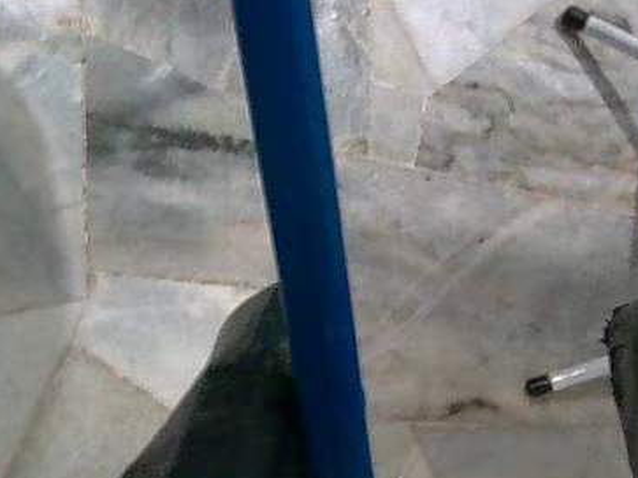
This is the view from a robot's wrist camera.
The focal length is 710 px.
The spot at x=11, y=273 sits 739 mm from the camera.
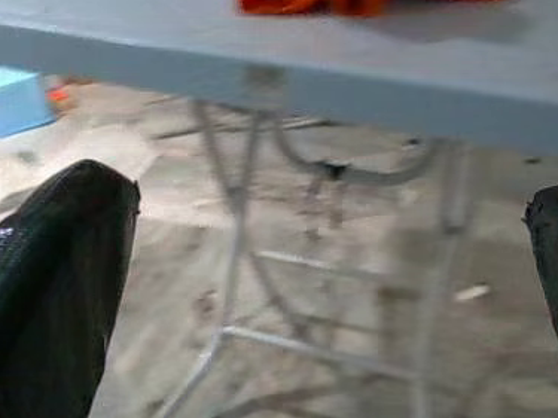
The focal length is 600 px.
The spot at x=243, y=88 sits 477 mm from the camera.
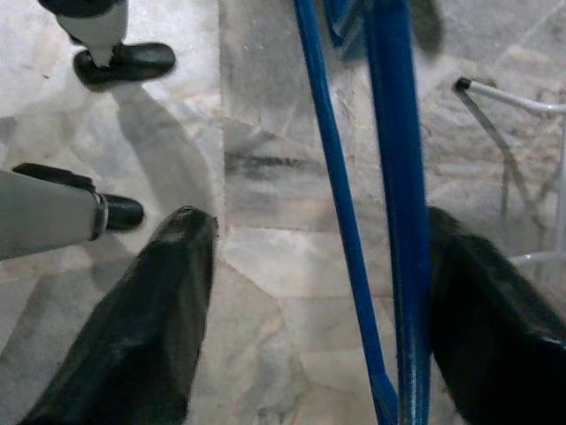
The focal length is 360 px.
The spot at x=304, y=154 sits 810 mm from the camera.
